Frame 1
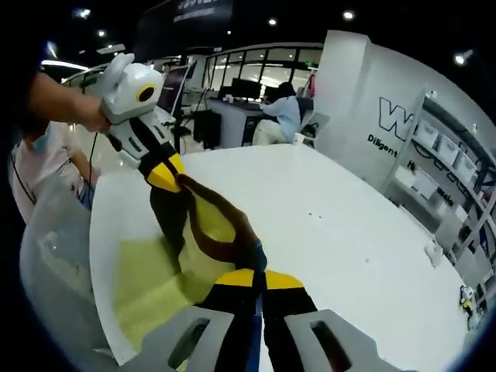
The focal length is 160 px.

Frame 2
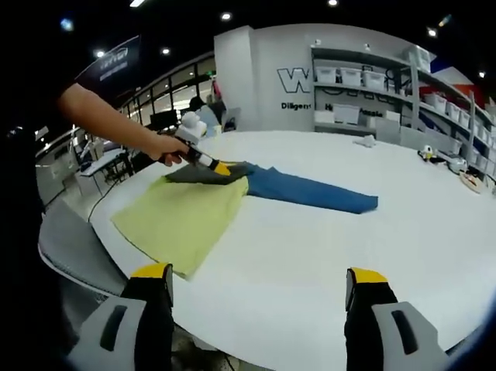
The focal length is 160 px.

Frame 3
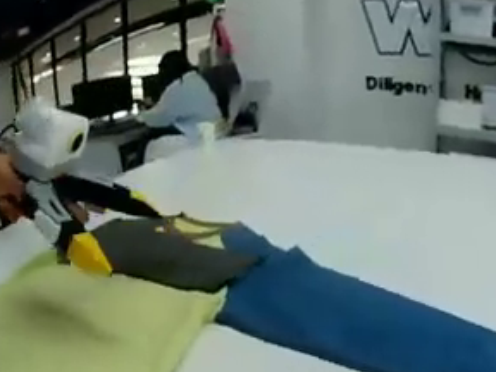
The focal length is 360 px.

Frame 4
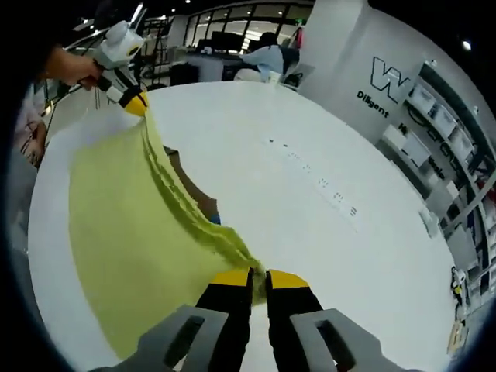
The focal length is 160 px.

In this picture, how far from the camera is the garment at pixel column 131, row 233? approximately 143 mm
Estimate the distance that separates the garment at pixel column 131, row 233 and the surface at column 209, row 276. approximately 102 mm
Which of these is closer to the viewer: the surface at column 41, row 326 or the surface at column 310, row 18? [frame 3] the surface at column 41, row 326
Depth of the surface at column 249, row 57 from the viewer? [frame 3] approximately 2766 mm
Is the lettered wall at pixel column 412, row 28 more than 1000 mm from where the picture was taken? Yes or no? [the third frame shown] yes
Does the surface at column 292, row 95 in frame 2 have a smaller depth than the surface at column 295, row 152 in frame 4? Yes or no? no
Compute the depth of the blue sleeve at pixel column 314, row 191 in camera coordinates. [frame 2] approximately 374 mm
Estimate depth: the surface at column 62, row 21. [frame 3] approximately 4598 mm
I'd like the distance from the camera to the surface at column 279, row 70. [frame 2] approximately 2154 mm
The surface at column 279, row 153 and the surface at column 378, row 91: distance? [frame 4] approximately 2323 mm
